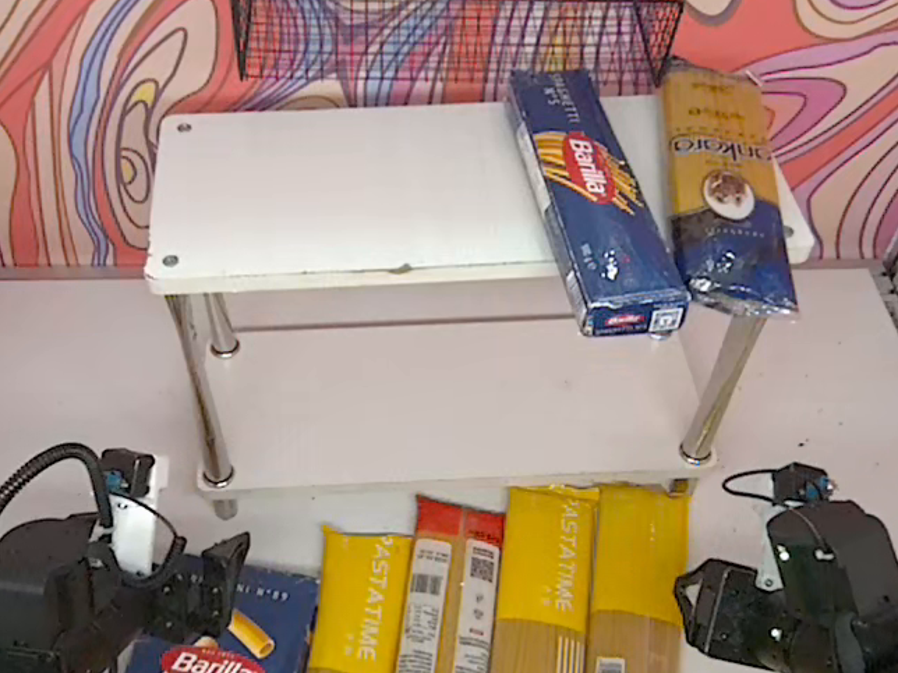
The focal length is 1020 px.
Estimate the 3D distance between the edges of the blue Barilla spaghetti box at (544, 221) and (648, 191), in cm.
8.3
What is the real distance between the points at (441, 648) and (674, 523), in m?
0.27
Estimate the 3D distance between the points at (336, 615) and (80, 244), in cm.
58.8
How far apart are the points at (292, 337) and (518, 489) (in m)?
0.29
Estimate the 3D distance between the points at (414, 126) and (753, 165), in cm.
27.4
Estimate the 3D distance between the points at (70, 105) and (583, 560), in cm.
71.5
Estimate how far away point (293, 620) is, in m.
0.89
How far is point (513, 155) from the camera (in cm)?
83.2
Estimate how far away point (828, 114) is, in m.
1.13
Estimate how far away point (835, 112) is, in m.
1.13
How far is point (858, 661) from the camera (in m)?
0.60
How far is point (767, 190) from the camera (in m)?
0.79
